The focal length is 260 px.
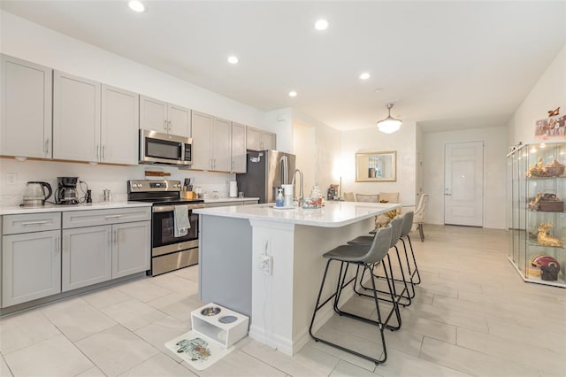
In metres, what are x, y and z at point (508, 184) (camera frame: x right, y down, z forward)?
(3.95, -0.07, 4.57)

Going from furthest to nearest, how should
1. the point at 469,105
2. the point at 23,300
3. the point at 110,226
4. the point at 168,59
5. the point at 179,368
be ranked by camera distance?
1. the point at 469,105
2. the point at 168,59
3. the point at 110,226
4. the point at 23,300
5. the point at 179,368

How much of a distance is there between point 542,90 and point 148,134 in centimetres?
545

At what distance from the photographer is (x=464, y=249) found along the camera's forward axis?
4.69 m

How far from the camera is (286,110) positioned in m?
5.41

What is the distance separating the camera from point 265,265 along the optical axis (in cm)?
184

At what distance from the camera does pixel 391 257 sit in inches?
165

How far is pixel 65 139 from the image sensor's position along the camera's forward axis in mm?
2688

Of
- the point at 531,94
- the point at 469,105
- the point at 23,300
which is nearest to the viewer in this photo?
the point at 23,300

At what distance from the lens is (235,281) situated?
83.7 inches

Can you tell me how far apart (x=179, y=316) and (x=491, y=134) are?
27.7 feet

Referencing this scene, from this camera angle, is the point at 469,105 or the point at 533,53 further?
the point at 469,105

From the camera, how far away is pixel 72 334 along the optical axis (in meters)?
1.94

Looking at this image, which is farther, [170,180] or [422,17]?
[170,180]

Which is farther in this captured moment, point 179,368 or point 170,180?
point 170,180

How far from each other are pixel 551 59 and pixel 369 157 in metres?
4.09

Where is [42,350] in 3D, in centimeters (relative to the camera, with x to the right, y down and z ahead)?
(-161, 108, 175)

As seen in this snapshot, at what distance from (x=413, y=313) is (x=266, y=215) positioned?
5.31 feet

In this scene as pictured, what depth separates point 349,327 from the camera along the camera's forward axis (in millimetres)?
2068

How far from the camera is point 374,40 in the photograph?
2.86 metres

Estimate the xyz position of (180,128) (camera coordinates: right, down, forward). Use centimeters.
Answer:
(-148, -87, 381)

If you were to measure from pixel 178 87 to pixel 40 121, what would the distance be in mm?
1891

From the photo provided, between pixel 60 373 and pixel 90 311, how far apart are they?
34.0 inches
